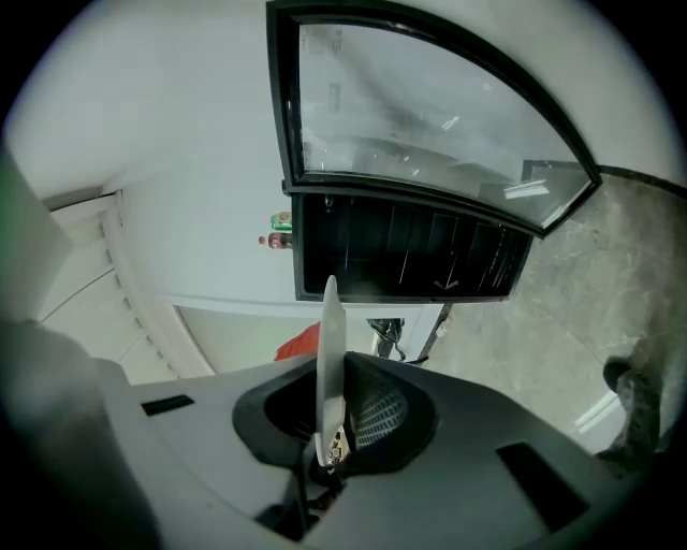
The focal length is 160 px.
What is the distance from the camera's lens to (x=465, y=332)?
901 millimetres

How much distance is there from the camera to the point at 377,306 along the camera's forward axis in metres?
0.967

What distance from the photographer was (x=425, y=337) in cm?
113.2

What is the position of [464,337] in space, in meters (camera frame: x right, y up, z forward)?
(0.818, -0.430, 0.904)

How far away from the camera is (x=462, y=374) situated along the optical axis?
0.867 meters

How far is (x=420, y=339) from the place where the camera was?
1.143m

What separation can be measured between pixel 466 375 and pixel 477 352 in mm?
194

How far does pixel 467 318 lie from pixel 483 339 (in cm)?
17.6

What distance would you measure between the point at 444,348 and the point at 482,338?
35.1 centimetres

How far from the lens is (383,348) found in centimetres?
122.9

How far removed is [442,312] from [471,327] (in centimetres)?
22.1

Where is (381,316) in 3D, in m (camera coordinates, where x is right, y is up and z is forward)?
(0.249, -0.272, 1.010)

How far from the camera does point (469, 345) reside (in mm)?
852

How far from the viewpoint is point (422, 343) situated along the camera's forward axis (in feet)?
3.815

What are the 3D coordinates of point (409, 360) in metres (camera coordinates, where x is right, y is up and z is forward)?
(0.588, -0.763, 1.277)

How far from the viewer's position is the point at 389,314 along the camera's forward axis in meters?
1.004
